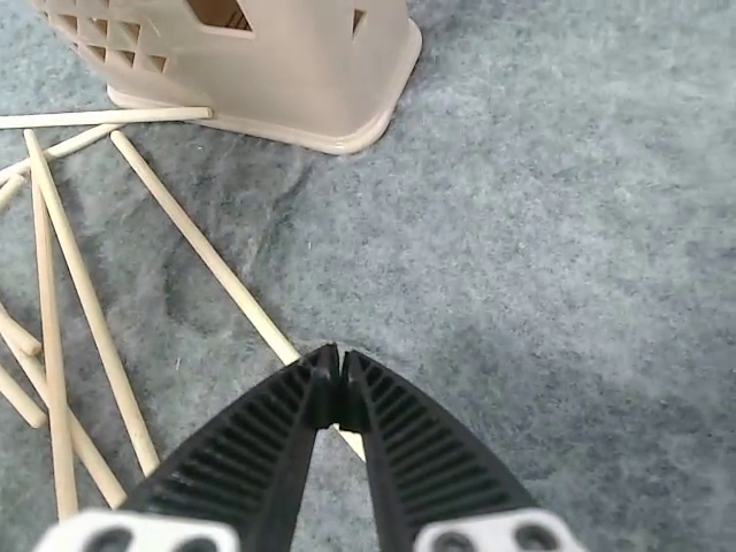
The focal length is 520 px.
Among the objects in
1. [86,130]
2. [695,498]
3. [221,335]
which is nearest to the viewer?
[695,498]

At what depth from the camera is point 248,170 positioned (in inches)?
8.39

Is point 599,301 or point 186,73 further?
point 186,73

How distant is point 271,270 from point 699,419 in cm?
14.4

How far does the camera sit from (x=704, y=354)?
15.2 cm

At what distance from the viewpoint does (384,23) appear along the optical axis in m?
0.19

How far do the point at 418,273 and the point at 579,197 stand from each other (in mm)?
61

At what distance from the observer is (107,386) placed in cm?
18.8

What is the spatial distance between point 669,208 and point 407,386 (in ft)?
0.38

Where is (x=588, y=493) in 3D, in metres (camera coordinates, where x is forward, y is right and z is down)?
(0.144, 0.058, 0.060)

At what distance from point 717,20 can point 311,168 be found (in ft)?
0.53

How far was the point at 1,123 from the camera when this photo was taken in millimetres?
258

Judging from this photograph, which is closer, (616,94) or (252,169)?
(616,94)

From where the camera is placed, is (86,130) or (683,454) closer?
(683,454)

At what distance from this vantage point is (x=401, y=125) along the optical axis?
20.6cm

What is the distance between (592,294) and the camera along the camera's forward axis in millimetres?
165

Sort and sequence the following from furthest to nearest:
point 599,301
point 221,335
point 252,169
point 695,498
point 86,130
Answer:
point 86,130, point 252,169, point 221,335, point 599,301, point 695,498

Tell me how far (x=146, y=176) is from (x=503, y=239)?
151mm

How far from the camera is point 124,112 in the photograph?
0.24 metres

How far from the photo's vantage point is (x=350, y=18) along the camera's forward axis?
168 millimetres

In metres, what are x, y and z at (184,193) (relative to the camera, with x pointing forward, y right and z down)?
(0.216, -0.081, -0.034)

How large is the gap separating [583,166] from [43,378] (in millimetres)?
211

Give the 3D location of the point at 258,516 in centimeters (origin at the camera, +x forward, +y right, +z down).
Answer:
(7.9, -1.8, 3.6)
